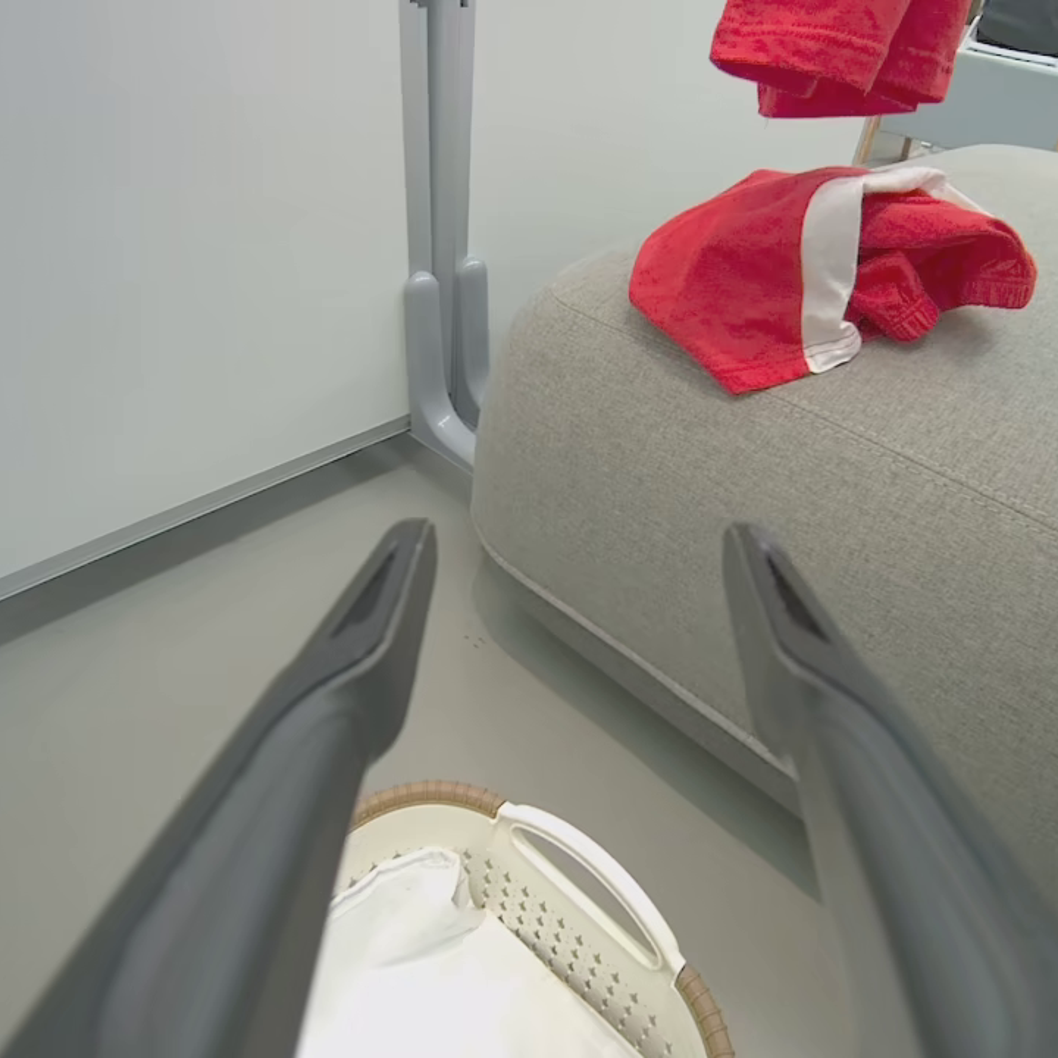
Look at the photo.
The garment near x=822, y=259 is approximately 4.0 inches in width.
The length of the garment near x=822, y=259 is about 7.2 inches.
